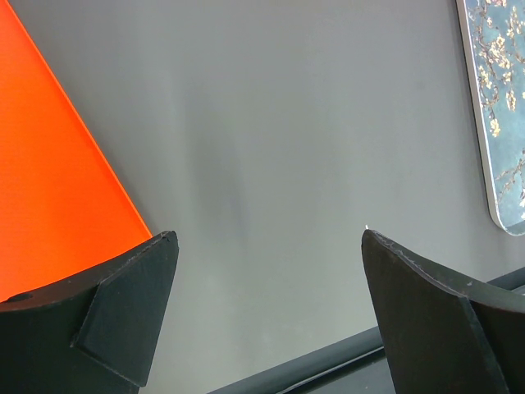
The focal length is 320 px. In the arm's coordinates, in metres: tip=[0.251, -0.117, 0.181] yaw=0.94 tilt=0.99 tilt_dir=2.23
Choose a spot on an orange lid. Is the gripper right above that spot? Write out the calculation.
Orange lid: pixel (70, 217)
Where the gripper would land: (203, 228)
Gap right in the picture ≈ -0.109 m
Gap up in the picture ≈ 0.011 m
Picture right, in the arm's axes = (cos(yaw), sin(yaw)) = (cos(0.94), sin(0.94)) = (0.590, 0.808)
Picture up, in the arm's axes = (-sin(yaw), cos(yaw)) = (-0.808, 0.590)
Move = gap right × picture right + gap up × picture up = -0.109 × (0.590, 0.808) + 0.011 × (-0.808, 0.590) = (-0.073, -0.082) m
Goal = tip + move = (0.251, -0.117) + (-0.073, -0.082) = (0.178, -0.199) m
Length of the move = √((-0.073)² + (-0.082)²) = 0.110 m
Lined up (within 0.02 m)? 0.110 ≥ 0.02, so no
